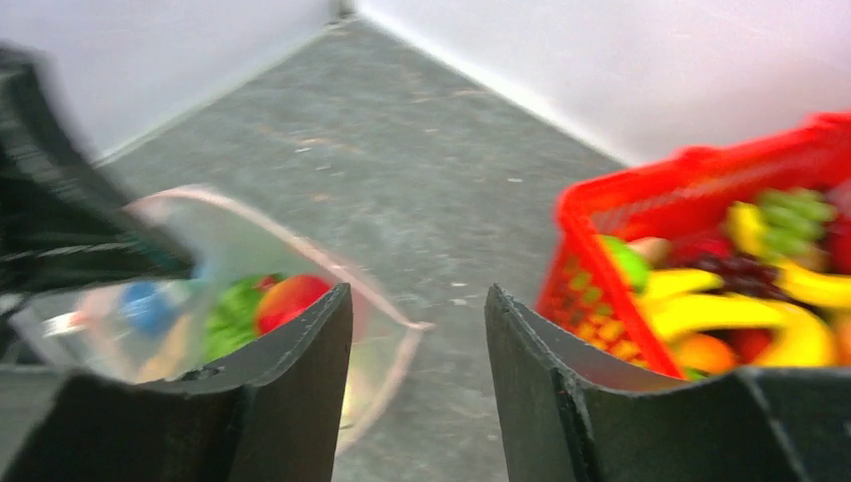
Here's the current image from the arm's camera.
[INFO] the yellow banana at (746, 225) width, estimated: 3.7 centimetres
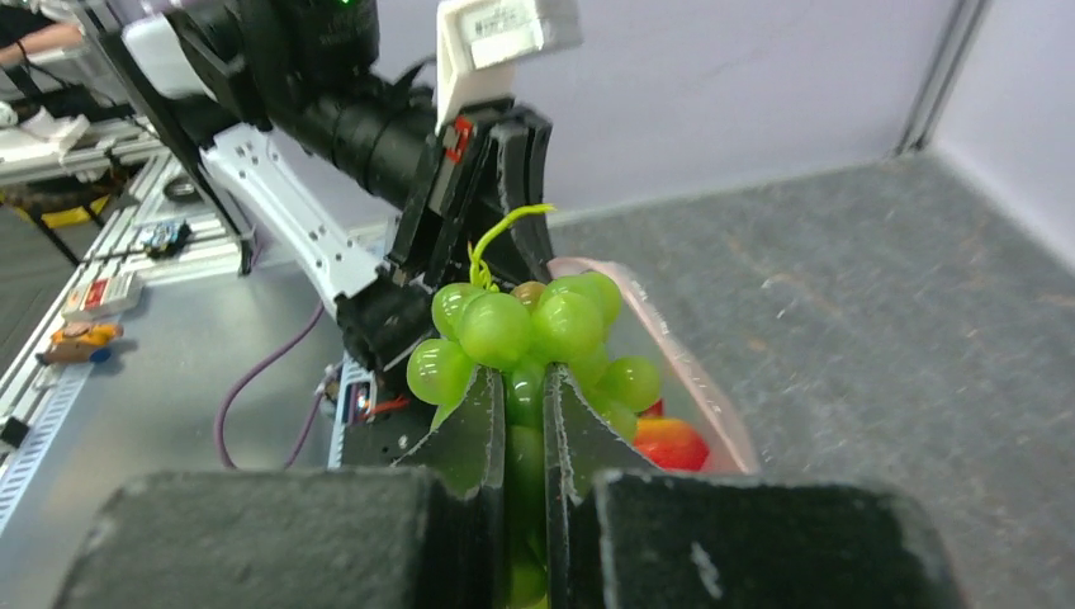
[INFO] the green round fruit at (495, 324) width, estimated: 1.7 centimetres
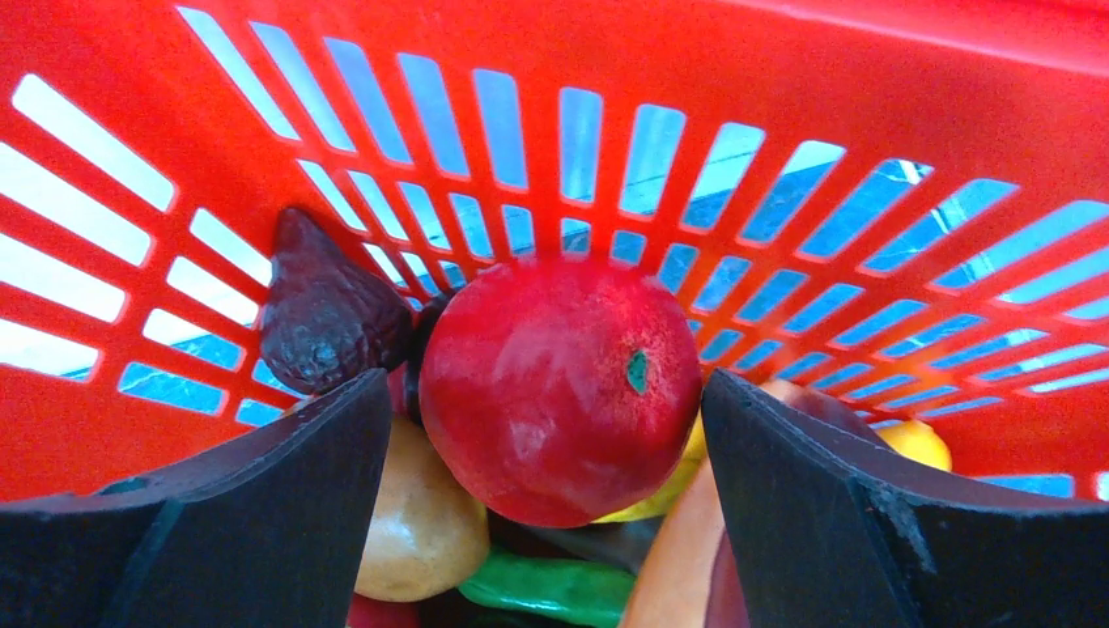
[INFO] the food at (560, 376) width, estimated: 7.1 centimetres
